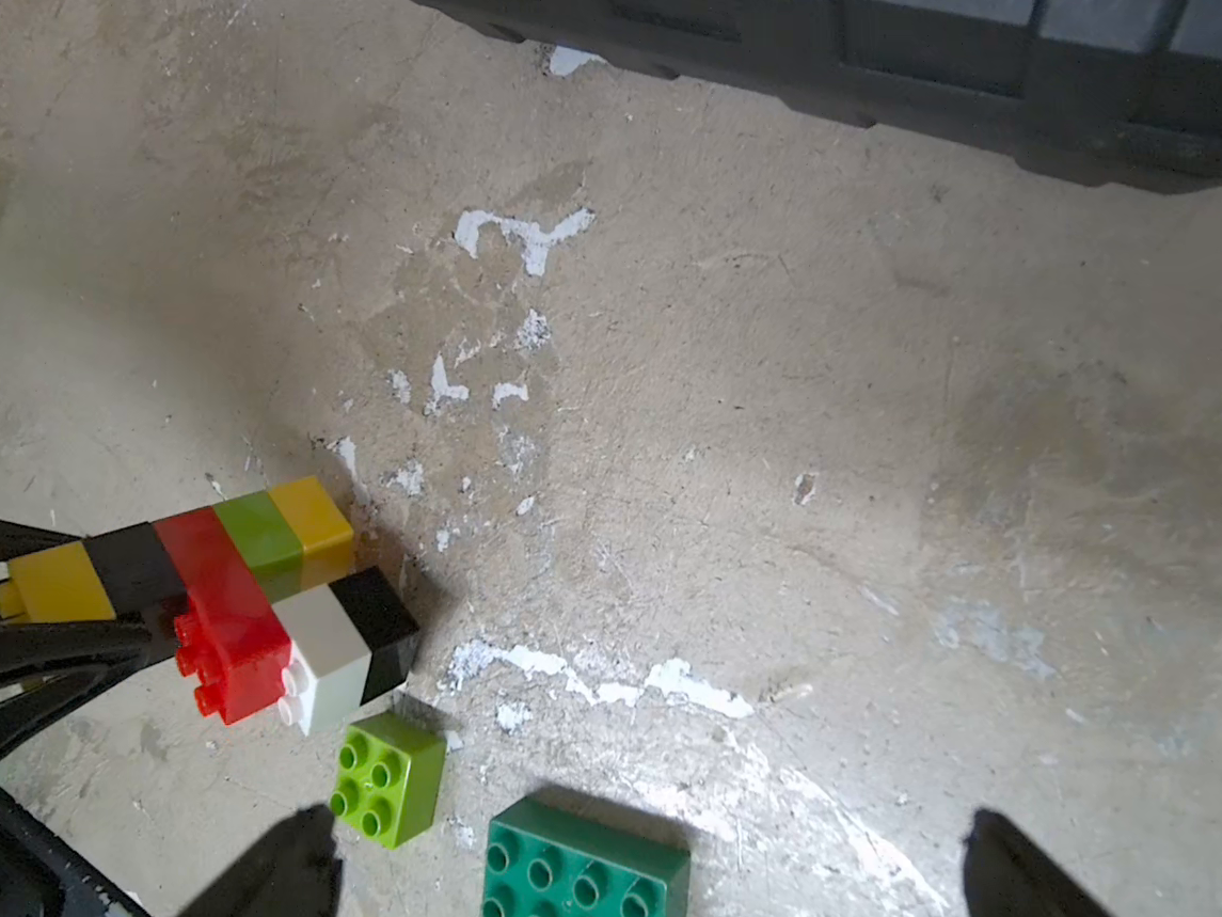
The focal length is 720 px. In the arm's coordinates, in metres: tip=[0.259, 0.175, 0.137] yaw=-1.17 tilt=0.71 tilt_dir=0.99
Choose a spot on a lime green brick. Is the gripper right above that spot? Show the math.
Lime green brick: at (386, 792)
Where the gripper would land: (827, 677)
Gap right in the picture ≈ -0.150 m
Gap up in the picture ≈ -0.046 m
Picture right, in the arm's axes = (cos(yaw), sin(yaw)) = (cos(-1.17), sin(-1.17)) = (0.390, -0.921)
Picture up, in the arm's axes = (-sin(yaw), cos(yaw)) = (0.921, 0.390)
Move = gap right * picture right + gap up * picture up = -0.150 * (0.390, -0.921) + (-0.046) * (0.921, 0.390) = (-0.101, 0.120) m
New position = tip + move = (0.259, 0.175) + (-0.101, 0.120) = (0.158, 0.295) m
Length of the move = sqrt((-0.101)^2 + 0.120^2) = 0.157 m
Lined up (within 0.02 m)? 0.157 >= 0.02, so no
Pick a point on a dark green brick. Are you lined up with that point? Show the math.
Dark green brick: at (586, 890)
Where the gripper would land: (827, 677)
Gap right in the picture ≈ -0.071 m
Gap up in the picture ≈ -0.061 m
Picture right, in the arm's axes = (cos(yaw), sin(yaw)) = (cos(-1.17), sin(-1.17)) = (0.390, -0.921)
Picture up, in the arm's axes = (-sin(yaw), cos(yaw)) = (0.921, 0.390)
Move = gap right * picture right + gap up * picture up = -0.071 * (0.390, -0.921) + (-0.061) * (0.921, 0.390) = (-0.084, 0.042) m
New position = tip + move = (0.259, 0.175) + (-0.084, 0.042) = (0.175, 0.217) m
Length of the move = sqrt((-0.084)^2 + 0.042^2) = 0.094 m
Lined up (within 0.02 m)? 0.094 >= 0.02, so no
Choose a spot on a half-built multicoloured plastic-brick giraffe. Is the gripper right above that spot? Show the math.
Half-built multicoloured plastic-brick giraffe: at (294, 632)
Where the gripper would land: (827, 677)
Gap right in the picture ≈ -0.164 m
Gap up in the picture ≈ 0.008 m
Picture right, in the arm's axes = (cos(yaw), sin(yaw)) = (cos(-1.17), sin(-1.17)) = (0.390, -0.921)
Picture up, in the arm's axes = (-sin(yaw), cos(yaw)) = (0.921, 0.390)
Move = gap right * picture right + gap up * picture up = -0.164 * (0.390, -0.921) + 0.008 * (0.921, 0.390) = (-0.057, 0.154) m
New position = tip + move = (0.259, 0.175) + (-0.057, 0.154) = (0.202, 0.329) m
Length of the move = sqrt((-0.057)^2 + 0.154^2) = 0.164 m
Lined up (within 0.02 m)? 0.164 >= 0.02, so no
